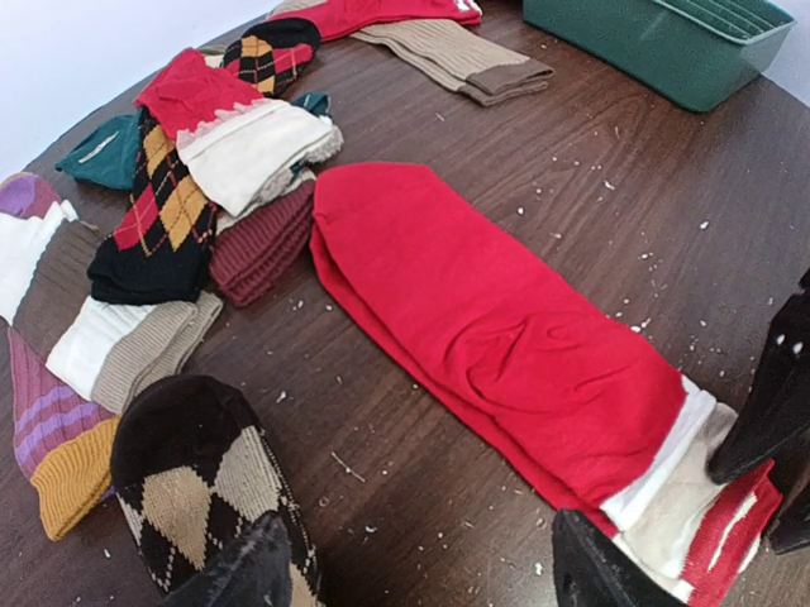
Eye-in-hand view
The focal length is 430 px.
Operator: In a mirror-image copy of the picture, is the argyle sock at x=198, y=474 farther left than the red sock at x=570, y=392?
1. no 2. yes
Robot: 1.
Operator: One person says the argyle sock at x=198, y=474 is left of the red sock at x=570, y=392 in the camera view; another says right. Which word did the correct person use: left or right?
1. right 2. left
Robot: 2.
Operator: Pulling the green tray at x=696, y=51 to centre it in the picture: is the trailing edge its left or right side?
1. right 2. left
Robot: 1.
